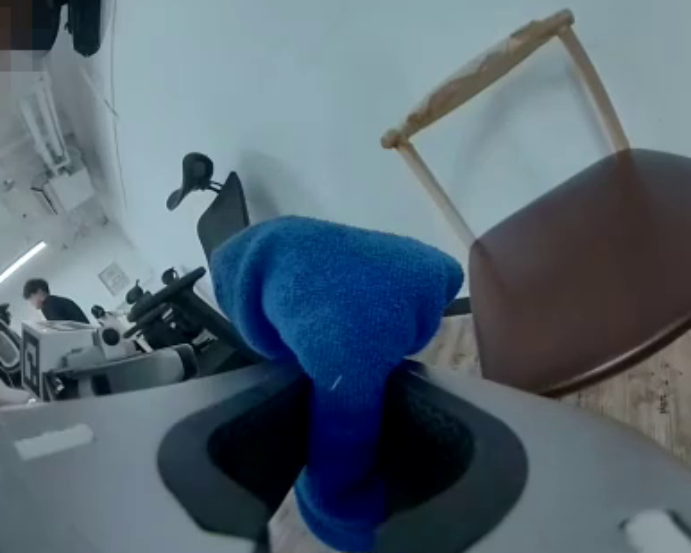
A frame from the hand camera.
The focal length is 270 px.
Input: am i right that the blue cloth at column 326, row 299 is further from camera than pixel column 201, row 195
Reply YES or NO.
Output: NO
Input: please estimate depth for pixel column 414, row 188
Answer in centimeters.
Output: 72.9 centimeters
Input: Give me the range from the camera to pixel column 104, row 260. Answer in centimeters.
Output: 444.6 centimeters
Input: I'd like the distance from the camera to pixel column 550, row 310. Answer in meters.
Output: 0.276 meters
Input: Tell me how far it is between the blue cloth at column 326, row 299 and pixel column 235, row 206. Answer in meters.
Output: 1.044 meters
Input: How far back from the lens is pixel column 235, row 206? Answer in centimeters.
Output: 100.0 centimeters
